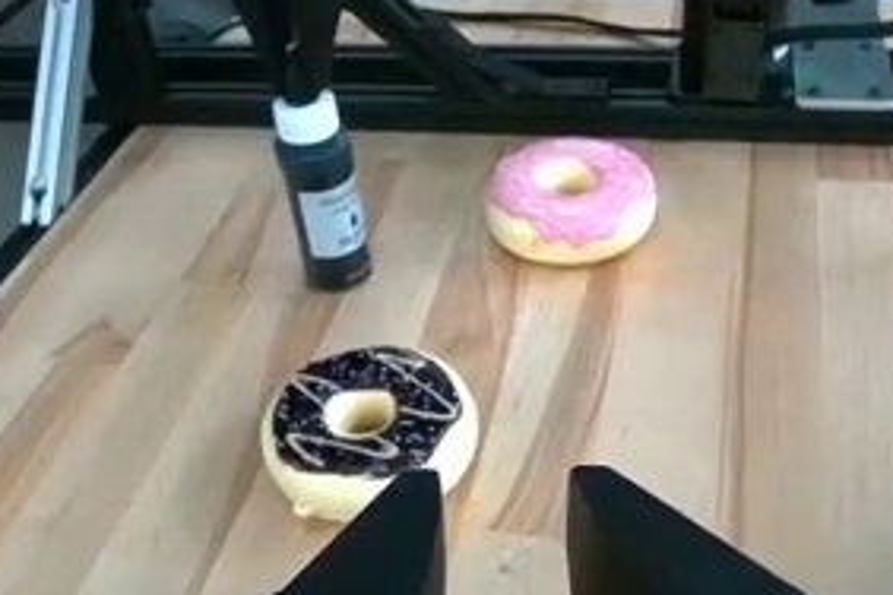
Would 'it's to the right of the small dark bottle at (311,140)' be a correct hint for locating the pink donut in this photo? yes
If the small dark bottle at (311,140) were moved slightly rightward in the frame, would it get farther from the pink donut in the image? no
